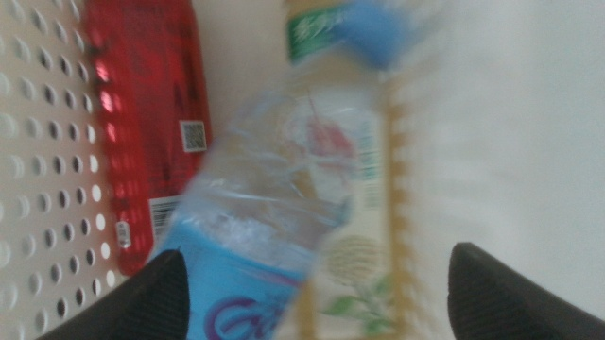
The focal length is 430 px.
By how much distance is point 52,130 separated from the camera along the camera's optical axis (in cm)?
20.7

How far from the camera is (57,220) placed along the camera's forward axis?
20.2cm

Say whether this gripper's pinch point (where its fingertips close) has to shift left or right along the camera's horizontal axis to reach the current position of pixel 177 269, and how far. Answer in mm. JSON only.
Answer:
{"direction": "left", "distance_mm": 37}

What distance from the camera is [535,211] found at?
302mm

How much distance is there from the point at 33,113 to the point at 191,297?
0.11 meters

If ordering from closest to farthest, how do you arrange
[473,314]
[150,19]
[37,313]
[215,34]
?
[473,314], [37,313], [150,19], [215,34]

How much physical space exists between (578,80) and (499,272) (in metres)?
0.27

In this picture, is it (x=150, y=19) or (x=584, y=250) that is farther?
(x=584, y=250)

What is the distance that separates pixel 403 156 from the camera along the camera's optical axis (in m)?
0.30

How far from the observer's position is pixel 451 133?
0.981 feet

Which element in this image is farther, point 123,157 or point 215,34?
point 215,34

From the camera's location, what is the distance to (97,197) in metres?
0.23

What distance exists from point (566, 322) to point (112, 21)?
0.771 feet

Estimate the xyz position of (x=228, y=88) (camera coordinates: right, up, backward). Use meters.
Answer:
(-0.048, 0.052, -0.262)

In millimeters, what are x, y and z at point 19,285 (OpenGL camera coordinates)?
(-117, -46, -175)

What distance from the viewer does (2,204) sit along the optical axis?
16.7cm

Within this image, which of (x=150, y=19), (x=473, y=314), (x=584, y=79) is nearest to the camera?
(x=473, y=314)

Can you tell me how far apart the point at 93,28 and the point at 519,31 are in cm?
27.1

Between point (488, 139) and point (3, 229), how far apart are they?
282 millimetres

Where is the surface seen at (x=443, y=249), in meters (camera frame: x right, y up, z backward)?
(0.095, -0.054, -0.298)

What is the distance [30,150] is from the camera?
0.620 feet

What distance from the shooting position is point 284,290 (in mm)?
195

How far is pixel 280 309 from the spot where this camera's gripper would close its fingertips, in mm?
87

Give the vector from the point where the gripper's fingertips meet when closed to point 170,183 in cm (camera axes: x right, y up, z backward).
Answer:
(-7.7, 2.2, -11.2)

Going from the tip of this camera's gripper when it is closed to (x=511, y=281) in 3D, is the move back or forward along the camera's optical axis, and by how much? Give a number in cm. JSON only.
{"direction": "back", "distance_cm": 2.6}

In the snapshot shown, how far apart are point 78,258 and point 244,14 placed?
164 millimetres

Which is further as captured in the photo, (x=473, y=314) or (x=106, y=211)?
(x=106, y=211)
